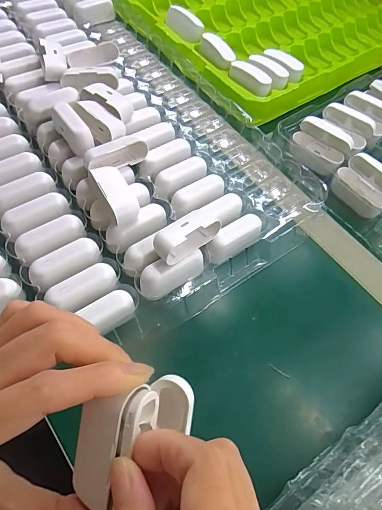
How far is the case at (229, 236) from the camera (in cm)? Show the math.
Edge pixels: (204, 256), (261, 221)
Real span ≈ 6.4 cm
Span in pixels = √((261 − 204)² + (256 − 221)²) = 67 px
Focal length ≈ 350 px
Distance = focal length × real span / span in pixels = 350 × 6.4 / 67 = 33.4 cm
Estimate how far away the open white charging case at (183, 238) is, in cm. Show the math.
Edge pixels: (157, 254), (214, 216)
Real span ≈ 6.2 cm
Span in pixels = √((214 − 157)² + (254 − 216)²) = 69 px
Distance = focal length × real span / span in pixels = 350 × 6.2 / 69 = 31.4 cm
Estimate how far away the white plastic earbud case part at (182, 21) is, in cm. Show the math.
Edge pixels: (167, 10), (200, 38)
Real span ≈ 6.2 cm
Span in pixels = √((200 − 167)² + (38 − 10)²) = 43 px
Distance = focal length × real span / span in pixels = 350 × 6.2 / 43 = 50.5 cm
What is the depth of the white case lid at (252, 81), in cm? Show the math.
Edge pixels: (230, 64), (270, 90)
Real span ≈ 6.3 cm
Span in pixels = √((270 − 230)² + (90 − 64)²) = 48 px
Distance = focal length × real span / span in pixels = 350 × 6.3 / 48 = 45.9 cm
